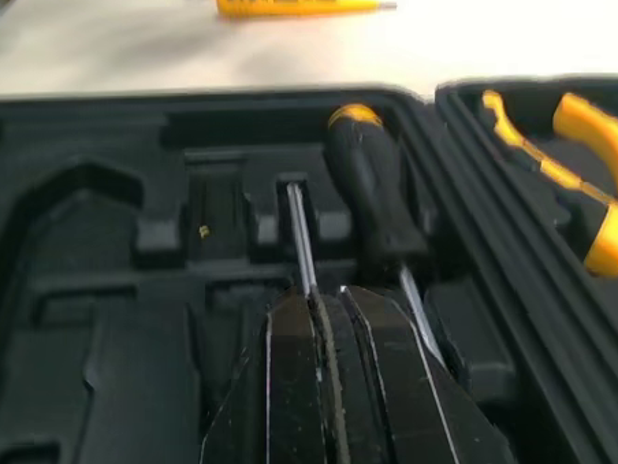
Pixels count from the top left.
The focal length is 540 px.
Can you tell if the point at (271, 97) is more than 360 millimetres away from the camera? no
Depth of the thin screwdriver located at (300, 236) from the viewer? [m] 0.162 metres
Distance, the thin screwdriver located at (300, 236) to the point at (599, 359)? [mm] 84 millimetres
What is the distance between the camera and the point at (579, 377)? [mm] 116 millimetres
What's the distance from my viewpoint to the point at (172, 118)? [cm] 20.9 centimetres
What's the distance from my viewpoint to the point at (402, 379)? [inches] 2.6 inches
